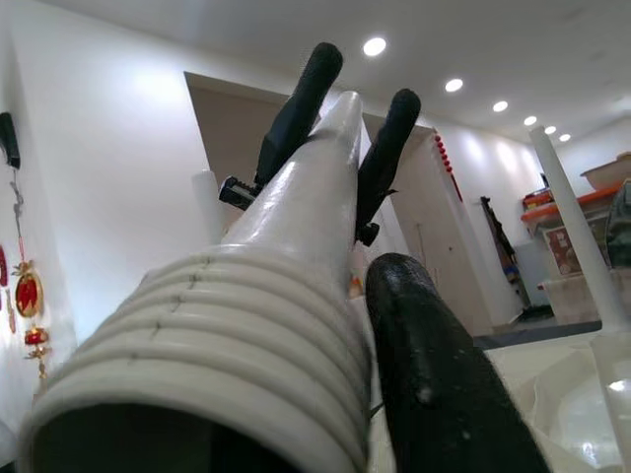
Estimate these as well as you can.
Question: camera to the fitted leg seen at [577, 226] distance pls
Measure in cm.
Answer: The depth of the fitted leg seen at [577, 226] is 67.0 cm.

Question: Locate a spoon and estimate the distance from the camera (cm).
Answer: This photo doesn't show any spoon.

